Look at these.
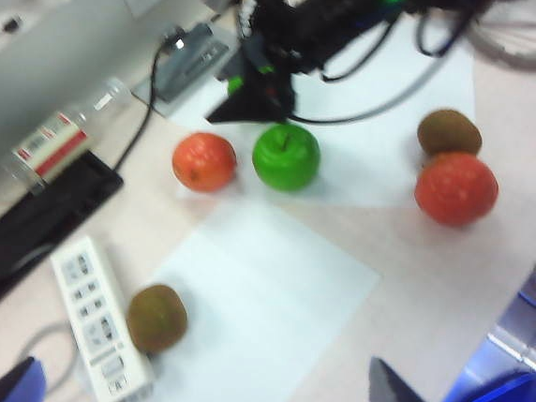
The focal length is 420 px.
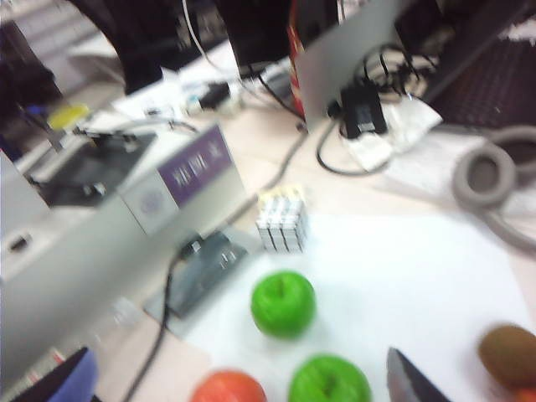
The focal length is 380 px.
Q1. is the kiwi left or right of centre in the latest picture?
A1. right

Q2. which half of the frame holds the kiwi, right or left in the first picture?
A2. left

